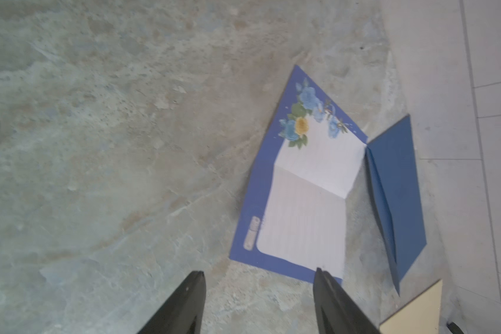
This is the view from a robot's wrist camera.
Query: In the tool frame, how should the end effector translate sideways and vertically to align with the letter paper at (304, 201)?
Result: The gripper should go 43mm right and 30mm down.
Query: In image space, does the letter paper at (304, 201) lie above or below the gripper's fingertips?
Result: In the photo, the letter paper at (304, 201) is above the gripper's fingertips.
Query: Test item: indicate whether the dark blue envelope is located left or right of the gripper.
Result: Right, no doubt.
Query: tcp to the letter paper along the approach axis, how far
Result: 99mm along the approach axis.
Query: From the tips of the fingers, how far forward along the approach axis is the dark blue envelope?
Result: Estimated 166mm.
